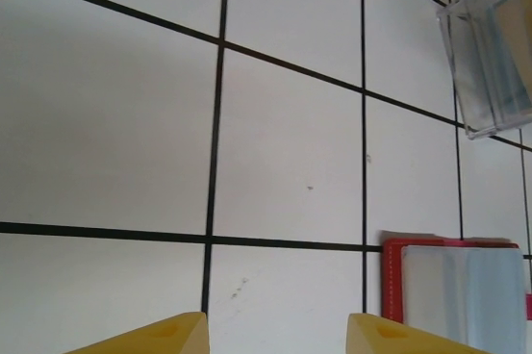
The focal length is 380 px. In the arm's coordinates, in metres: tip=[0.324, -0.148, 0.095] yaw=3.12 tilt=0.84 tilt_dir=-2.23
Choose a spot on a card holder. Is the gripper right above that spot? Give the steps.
Card holder: pixel (462, 290)
Spot straight below the gripper: (168, 300)
Gap right in the picture ≈ 0.201 m
Gap up in the picture ≈ -0.005 m (as if seen from straight overhead; perspective puts the point's pixel above the landing spot)
Picture right, in the arm's axes = (cos(yaw), sin(yaw)) = (cos(3.12), sin(3.12)) = (-1.000, 0.022)
Picture up, in the arm's axes = (-sin(yaw), cos(yaw)) = (-0.022, -1.000)
Move = gap right × picture right + gap up × picture up = 0.201 × (-1.000, 0.022) + (-0.005) × (-0.022, -1.000) = (-0.201, 0.009) m
Target = tip + move = (0.324, -0.148) + (-0.201, 0.009) = (0.123, -0.139) m
Length of the move = √((-0.201)² + 0.009²) = 0.201 m
Lined up (within 0.02 m)? 0.201 ≥ 0.02, so no
